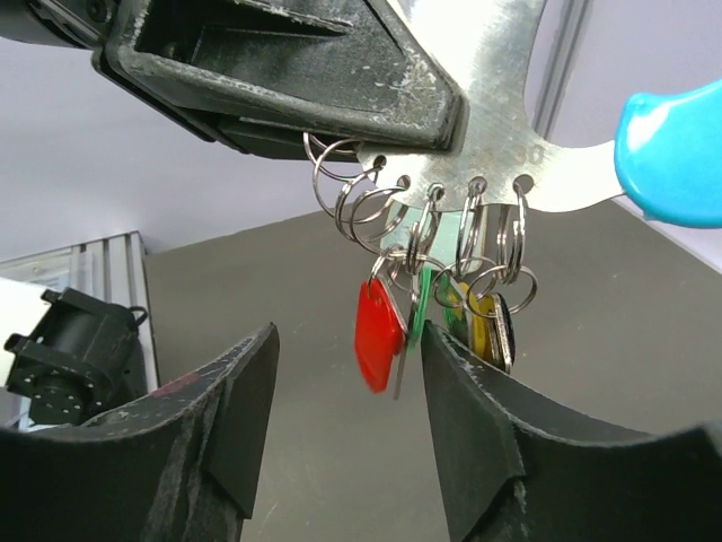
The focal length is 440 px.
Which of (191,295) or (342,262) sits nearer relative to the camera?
(191,295)

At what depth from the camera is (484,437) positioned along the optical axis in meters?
0.077

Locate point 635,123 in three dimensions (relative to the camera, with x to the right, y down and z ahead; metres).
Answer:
(0.048, -0.027, 0.077)

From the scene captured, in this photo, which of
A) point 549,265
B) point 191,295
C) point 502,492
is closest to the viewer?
point 502,492

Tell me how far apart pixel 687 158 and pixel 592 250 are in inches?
24.12

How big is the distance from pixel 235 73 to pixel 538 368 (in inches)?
17.88

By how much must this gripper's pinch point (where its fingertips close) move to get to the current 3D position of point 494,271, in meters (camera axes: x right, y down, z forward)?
(0.035, -0.021, -0.045)

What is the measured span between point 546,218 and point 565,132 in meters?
0.224

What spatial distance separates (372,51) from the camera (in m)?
0.102

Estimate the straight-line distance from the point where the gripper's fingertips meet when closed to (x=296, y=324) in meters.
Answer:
0.382

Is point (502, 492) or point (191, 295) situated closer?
point (502, 492)

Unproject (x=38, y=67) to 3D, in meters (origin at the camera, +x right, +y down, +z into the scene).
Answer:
(-0.350, -0.225, 0.475)

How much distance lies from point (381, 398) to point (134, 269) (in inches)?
14.90

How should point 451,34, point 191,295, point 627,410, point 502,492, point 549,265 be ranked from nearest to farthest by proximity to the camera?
point 502,492 < point 451,34 < point 627,410 < point 191,295 < point 549,265

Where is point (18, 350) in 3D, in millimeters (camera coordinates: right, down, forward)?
(-237, 53, 302)

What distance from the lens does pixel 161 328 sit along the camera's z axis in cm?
51.8

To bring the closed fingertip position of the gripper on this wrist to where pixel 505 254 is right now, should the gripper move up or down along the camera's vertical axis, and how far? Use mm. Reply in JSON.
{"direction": "up", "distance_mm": 25}

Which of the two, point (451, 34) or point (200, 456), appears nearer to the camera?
point (200, 456)

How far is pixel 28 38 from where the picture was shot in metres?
0.177

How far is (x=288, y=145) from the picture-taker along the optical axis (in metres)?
0.133

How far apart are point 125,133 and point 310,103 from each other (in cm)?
54.9

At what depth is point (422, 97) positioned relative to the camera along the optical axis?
97mm

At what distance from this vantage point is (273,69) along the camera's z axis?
0.363 ft

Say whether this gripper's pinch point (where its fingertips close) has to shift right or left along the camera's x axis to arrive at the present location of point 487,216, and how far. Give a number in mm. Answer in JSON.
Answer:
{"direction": "right", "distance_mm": 33}

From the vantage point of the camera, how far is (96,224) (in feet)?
2.014

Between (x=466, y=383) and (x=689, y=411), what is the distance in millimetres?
477

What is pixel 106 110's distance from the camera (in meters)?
0.527
